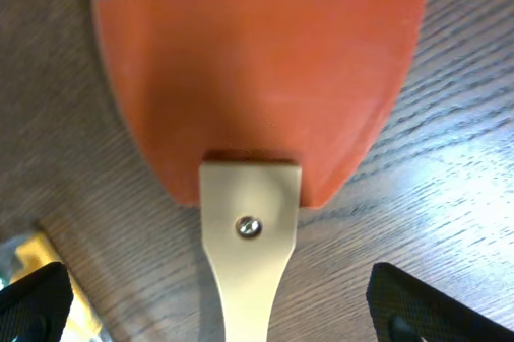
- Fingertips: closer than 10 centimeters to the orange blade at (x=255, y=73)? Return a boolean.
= True
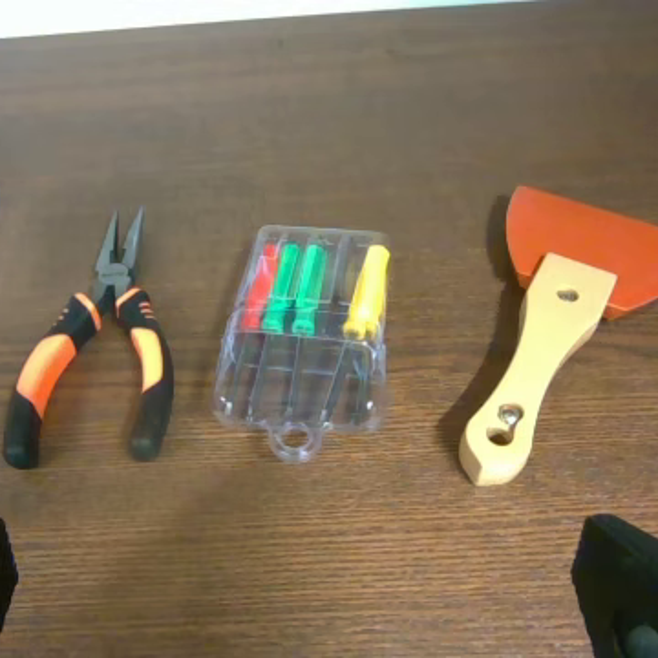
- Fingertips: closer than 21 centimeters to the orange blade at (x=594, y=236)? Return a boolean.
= False
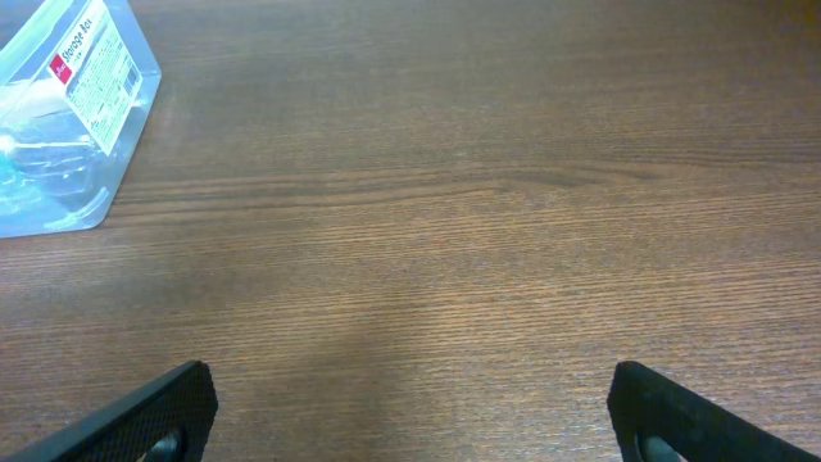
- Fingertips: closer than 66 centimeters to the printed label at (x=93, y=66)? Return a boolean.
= True
